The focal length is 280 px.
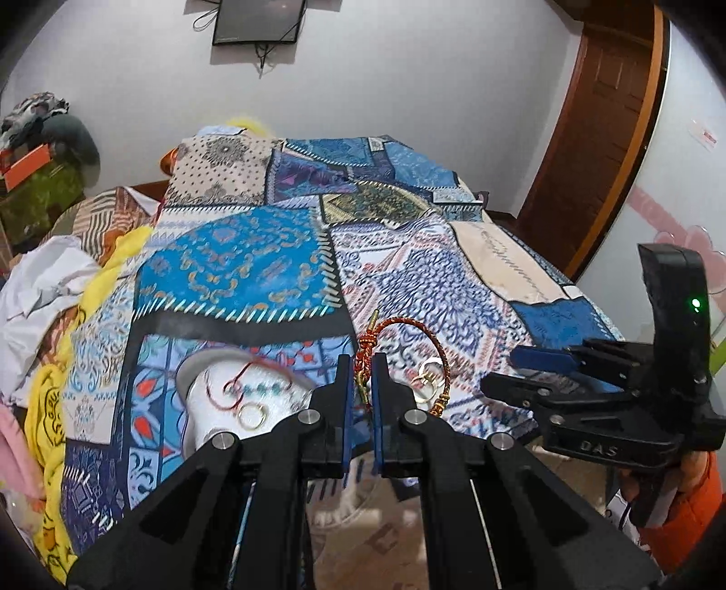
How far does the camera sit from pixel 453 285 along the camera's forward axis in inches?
10.13

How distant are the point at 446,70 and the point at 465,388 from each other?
1.71 meters

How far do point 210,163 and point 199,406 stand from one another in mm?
526

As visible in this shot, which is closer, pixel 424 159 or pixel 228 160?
pixel 228 160

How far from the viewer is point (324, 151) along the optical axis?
707 millimetres

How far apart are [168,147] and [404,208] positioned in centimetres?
135.1

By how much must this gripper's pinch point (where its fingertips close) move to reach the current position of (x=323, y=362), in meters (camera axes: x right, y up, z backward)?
(-0.033, -0.023, -0.093)

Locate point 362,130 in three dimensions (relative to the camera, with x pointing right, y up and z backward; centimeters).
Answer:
(-0.7, 89.9, -135.6)

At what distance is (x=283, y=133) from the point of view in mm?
1241

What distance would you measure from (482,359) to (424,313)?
6.2 centimetres

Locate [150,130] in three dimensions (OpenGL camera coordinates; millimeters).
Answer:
(-1091, 829, -926)

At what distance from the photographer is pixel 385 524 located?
10.5 centimetres

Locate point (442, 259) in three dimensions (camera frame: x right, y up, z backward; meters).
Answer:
(0.083, 0.035, -0.286)

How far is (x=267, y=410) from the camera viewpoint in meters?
0.16

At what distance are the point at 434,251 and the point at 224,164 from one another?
47.5 cm

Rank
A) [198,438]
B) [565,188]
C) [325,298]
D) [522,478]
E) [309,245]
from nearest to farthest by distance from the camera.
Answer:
[522,478] → [198,438] → [325,298] → [309,245] → [565,188]

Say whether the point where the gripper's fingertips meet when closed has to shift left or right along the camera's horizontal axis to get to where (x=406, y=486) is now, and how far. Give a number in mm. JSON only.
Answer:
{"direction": "right", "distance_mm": 23}

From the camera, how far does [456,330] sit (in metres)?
0.22

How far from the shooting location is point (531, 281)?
1.128ft

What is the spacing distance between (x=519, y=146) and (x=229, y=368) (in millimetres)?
2271

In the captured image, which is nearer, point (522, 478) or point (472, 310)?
point (522, 478)

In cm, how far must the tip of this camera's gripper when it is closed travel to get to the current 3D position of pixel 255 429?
8.7

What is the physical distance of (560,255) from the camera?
1572 mm

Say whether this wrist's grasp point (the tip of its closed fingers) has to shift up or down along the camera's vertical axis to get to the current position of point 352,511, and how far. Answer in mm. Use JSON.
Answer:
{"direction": "down", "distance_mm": 83}

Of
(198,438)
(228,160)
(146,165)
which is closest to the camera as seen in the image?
(198,438)

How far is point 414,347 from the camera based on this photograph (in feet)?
0.67
